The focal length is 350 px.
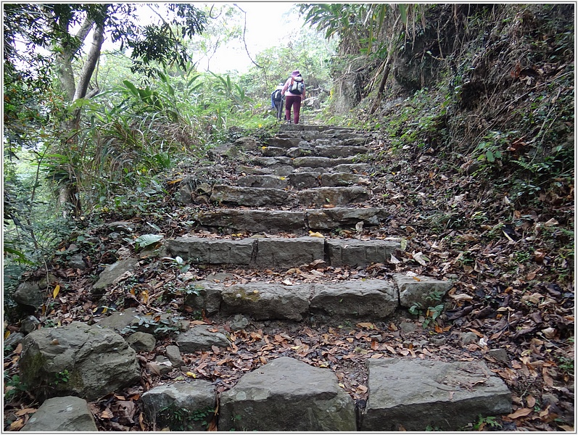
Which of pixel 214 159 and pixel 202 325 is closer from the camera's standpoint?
pixel 202 325

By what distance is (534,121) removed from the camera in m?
2.97

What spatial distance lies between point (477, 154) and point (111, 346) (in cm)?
354

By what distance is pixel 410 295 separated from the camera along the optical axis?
2377 mm

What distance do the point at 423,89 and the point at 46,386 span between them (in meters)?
6.28

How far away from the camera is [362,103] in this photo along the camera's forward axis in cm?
836

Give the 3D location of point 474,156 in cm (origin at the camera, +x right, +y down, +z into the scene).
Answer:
(187, -61, 348)

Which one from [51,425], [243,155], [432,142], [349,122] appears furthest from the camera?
[349,122]

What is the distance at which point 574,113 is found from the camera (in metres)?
2.58

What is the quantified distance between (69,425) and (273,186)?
3355 mm

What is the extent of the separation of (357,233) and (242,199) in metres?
1.37

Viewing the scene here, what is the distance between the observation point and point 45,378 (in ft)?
5.41

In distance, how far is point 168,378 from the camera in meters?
1.88

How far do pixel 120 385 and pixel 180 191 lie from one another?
7.90 ft

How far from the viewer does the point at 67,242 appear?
307 cm

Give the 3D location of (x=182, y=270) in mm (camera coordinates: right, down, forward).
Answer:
(-840, 414, 2719)

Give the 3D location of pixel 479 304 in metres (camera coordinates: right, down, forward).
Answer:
(1.24, 0.57, 2.26)

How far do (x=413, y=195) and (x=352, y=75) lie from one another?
631 cm

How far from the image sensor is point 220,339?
7.13ft

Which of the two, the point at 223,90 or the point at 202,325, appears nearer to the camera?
the point at 202,325

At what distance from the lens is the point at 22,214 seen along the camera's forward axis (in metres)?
2.47

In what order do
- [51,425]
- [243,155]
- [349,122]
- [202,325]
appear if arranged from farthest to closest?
1. [349,122]
2. [243,155]
3. [202,325]
4. [51,425]
